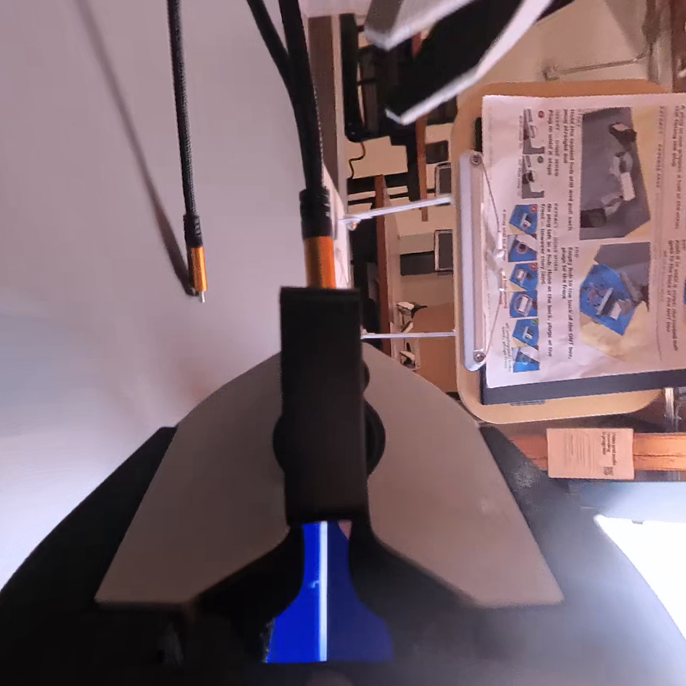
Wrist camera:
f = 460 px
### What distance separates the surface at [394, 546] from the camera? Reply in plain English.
Roughly 68 mm.

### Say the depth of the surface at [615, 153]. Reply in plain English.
Maybe 491 mm.

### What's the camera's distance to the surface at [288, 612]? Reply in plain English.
218 mm.

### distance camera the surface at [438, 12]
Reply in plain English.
About 95 mm from the camera.

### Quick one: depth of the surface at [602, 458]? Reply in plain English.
Approximately 2540 mm.

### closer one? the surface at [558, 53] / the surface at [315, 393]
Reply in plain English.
The surface at [315, 393] is nearer.

